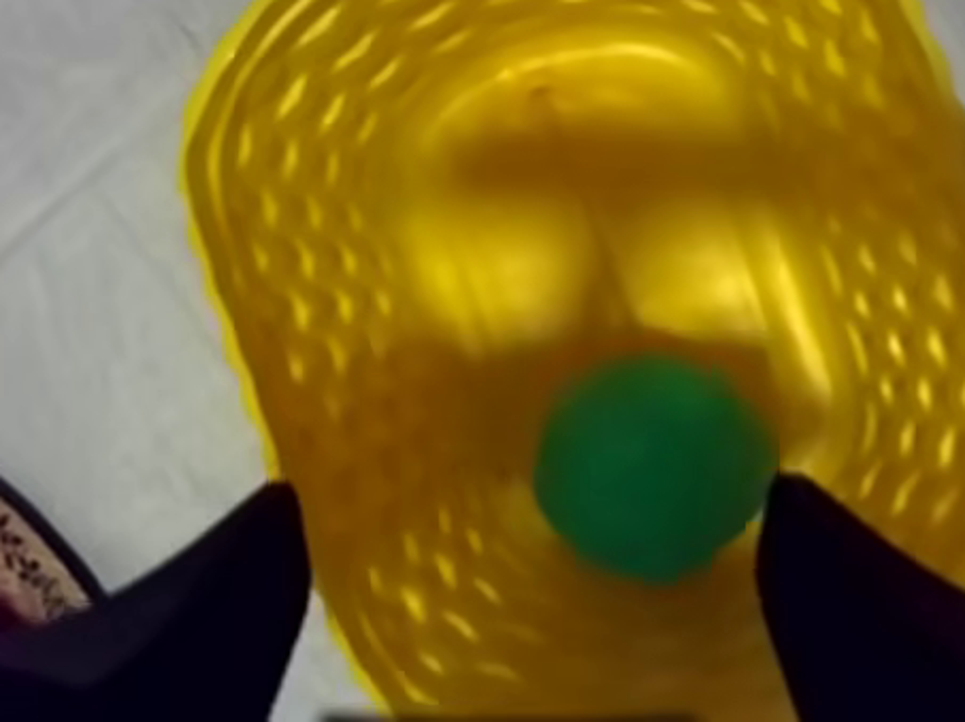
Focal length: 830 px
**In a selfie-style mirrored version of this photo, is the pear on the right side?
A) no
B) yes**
A

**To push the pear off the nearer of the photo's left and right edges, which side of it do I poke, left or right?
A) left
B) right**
A

